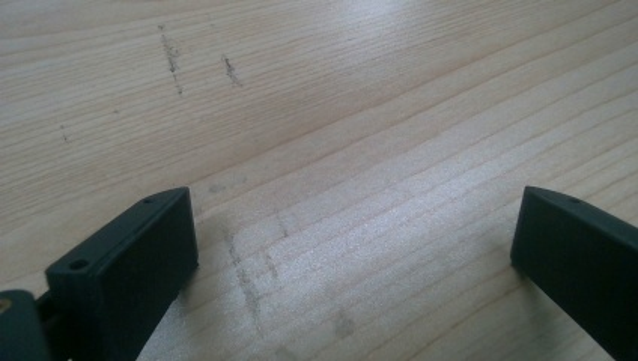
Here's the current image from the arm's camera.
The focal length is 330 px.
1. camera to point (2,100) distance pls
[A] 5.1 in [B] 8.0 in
[A]
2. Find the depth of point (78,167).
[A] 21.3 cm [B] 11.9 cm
[B]
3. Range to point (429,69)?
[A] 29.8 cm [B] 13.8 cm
[B]
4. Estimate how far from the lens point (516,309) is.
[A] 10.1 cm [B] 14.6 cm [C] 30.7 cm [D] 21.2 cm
[A]
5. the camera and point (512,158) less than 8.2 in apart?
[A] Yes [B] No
[A]
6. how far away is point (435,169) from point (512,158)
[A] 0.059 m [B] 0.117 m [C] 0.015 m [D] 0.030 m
[D]
